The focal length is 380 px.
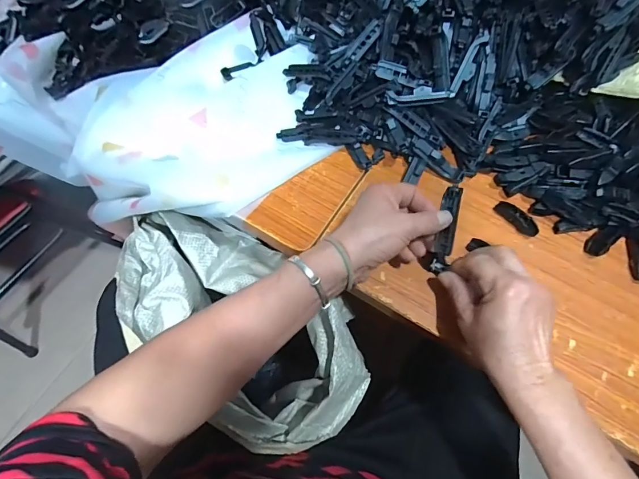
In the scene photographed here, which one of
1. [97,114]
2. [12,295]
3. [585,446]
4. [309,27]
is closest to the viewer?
[585,446]

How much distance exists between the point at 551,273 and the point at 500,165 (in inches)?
5.30

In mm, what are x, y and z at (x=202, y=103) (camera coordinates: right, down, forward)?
(-147, -173, 485)

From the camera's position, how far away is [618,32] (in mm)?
393

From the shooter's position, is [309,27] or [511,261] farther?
[309,27]

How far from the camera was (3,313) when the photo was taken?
996mm

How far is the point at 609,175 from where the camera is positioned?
0.395 meters

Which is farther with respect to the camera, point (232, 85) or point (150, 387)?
point (232, 85)

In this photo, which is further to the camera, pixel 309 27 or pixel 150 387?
pixel 309 27

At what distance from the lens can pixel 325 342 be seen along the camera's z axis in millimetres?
454

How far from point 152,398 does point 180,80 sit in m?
0.388

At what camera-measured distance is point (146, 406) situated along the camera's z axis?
10.53 inches

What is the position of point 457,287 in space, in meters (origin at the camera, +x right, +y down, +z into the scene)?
(0.133, 0.046, 0.356)

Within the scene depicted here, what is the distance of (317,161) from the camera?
475 mm

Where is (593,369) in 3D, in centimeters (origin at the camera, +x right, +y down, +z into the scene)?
(26.8, 12.6, 35.7)

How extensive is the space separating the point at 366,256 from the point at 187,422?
0.192m

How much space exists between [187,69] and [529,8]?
41.9cm

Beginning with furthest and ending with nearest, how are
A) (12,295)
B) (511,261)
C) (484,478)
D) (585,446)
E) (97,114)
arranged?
(12,295) → (97,114) → (484,478) → (511,261) → (585,446)

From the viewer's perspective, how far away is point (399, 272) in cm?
41.0

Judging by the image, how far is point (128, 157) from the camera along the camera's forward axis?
466 millimetres

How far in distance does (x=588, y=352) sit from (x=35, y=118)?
0.706 metres

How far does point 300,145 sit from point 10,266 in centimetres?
73.6

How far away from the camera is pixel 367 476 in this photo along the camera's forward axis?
407mm
